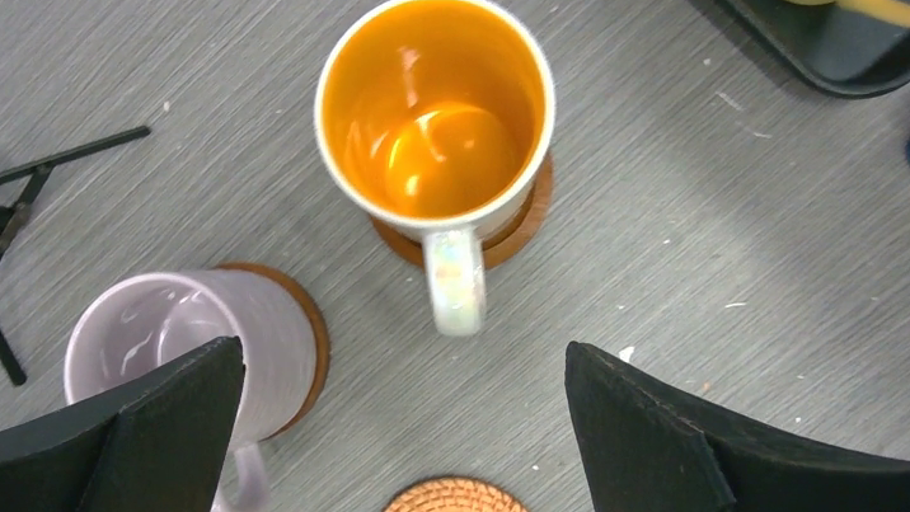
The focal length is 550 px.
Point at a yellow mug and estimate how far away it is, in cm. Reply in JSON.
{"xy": [436, 83], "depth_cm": 26.6}
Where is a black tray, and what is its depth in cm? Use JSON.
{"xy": [854, 55], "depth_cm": 29.6}
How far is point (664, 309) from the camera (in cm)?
30.9
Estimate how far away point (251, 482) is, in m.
0.296
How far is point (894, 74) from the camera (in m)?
0.278
